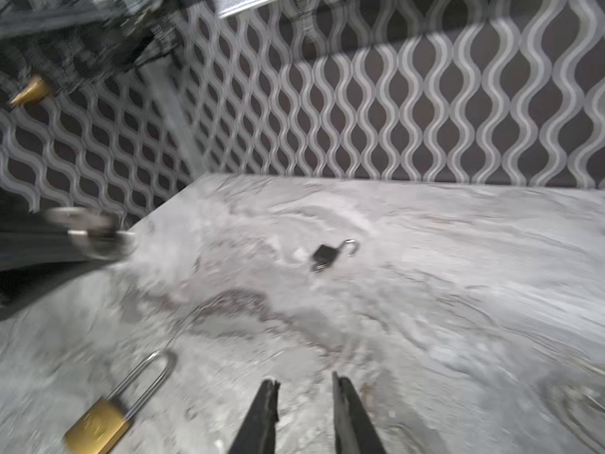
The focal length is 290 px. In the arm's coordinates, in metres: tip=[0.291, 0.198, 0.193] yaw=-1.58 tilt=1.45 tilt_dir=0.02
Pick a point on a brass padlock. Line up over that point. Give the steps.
Brass padlock: pixel (101, 426)
Where the gripper would land: below the picture
Offset right in the picture ≈ -0.251 m
Offset up in the picture ≈ 0.091 m
Picture right, in the arm's axes = (cos(yaw), sin(yaw)) = (cos(-1.58), sin(-1.58)) = (-0.009, -1.000)
Picture up, in the arm's axes = (-sin(yaw), cos(yaw)) = (1.000, -0.009)
Move = offset right × picture right + offset up × picture up = -0.251 × (-0.009, -1.000) + 0.091 × (1.000, -0.009) = (0.093, 0.250) m
New position = tip + move = (0.291, 0.198) + (0.093, 0.250) = (0.384, 0.448) m
Distance to move = √(0.093² + 0.250²) = 0.267 m
Lined up before the move (within 0.02 m)? 0.267 ≥ 0.02, so no
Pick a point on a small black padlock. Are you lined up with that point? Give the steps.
Small black padlock: pixel (324, 256)
Where the gripper would land: below the picture
Offset right in the picture ≈ -0.008 m
Offset up in the picture ≈ 0.276 m
Picture right, in the arm's axes = (cos(yaw), sin(yaw)) = (cos(-1.58), sin(-1.58)) = (-0.009, -1.000)
Picture up, in the arm's axes = (-sin(yaw), cos(yaw)) = (1.000, -0.009)
Move = offset right × picture right + offset up × picture up = -0.008 × (-0.009, -1.000) + 0.276 × (1.000, -0.009) = (0.276, 0.006) m
New position = tip + move = (0.291, 0.198) + (0.276, 0.006) = (0.567, 0.204) m
Distance to move = √(0.276² + 0.006²) = 0.276 m
Lined up (within 0.02 m)? 0.276 ≥ 0.02, so no
